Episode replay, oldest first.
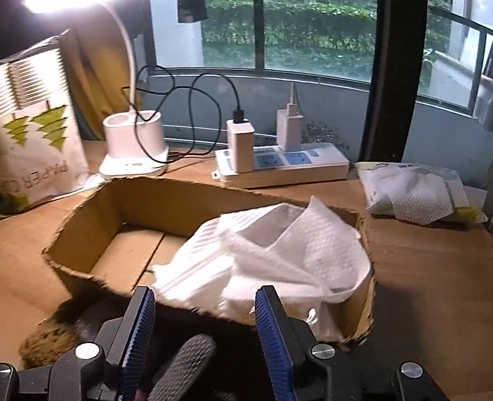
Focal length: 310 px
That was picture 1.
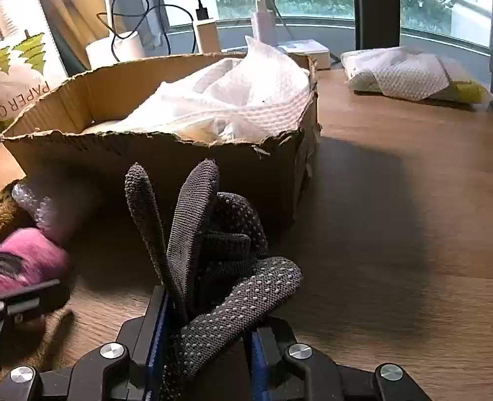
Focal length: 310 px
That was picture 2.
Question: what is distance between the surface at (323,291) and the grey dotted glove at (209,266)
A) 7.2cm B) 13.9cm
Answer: A) 7.2cm

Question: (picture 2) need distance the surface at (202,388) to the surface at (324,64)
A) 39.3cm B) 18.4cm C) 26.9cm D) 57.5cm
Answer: A) 39.3cm

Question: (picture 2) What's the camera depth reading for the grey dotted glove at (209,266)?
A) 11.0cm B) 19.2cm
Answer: A) 11.0cm

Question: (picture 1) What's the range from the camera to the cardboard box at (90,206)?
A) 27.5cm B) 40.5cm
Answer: A) 27.5cm

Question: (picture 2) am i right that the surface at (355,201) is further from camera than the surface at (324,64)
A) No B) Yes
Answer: A) No

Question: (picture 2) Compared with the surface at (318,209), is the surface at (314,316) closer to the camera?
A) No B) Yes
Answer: B) Yes

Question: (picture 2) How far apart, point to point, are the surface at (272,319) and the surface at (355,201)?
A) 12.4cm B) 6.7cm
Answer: A) 12.4cm

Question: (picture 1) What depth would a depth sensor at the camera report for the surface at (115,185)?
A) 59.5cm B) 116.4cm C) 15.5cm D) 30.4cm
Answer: D) 30.4cm

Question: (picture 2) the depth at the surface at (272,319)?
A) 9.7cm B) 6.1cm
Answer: A) 9.7cm

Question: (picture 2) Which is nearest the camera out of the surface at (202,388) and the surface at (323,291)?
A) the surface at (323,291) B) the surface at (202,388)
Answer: B) the surface at (202,388)

